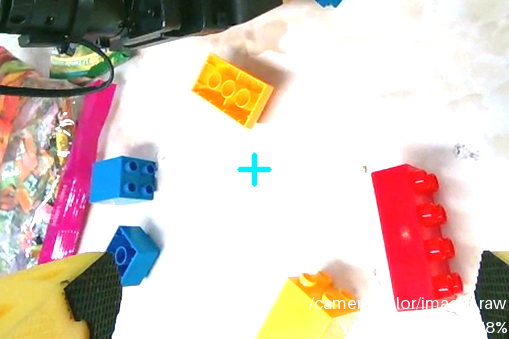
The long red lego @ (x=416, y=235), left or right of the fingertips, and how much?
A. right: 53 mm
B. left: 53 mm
A

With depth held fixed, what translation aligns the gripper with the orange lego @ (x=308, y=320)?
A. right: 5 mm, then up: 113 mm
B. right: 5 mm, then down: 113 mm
B

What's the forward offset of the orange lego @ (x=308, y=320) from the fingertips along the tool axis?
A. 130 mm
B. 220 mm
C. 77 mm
C

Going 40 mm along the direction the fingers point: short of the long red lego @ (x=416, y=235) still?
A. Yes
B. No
A

